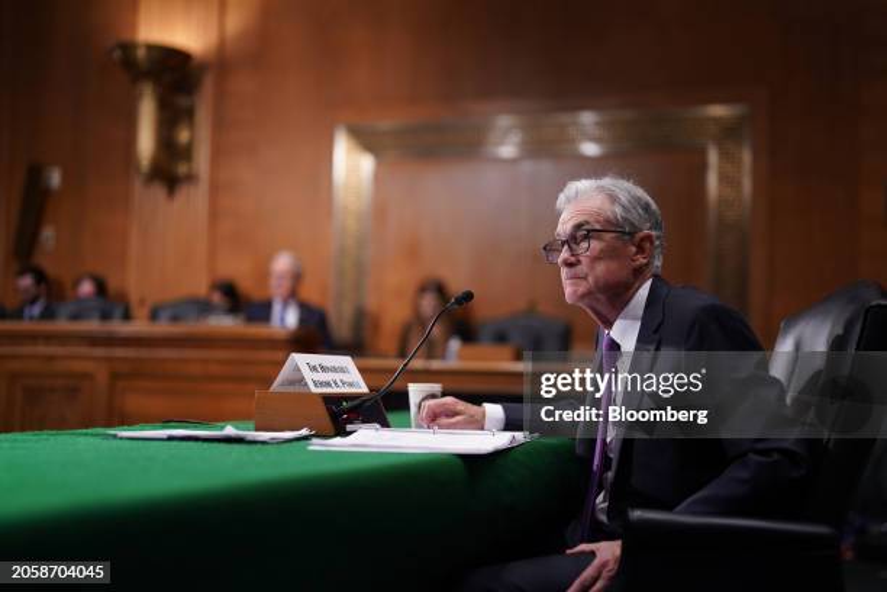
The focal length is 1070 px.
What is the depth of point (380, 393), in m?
2.033
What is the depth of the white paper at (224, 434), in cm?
177.8
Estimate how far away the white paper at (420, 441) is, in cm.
174.3
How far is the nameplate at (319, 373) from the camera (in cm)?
198.0
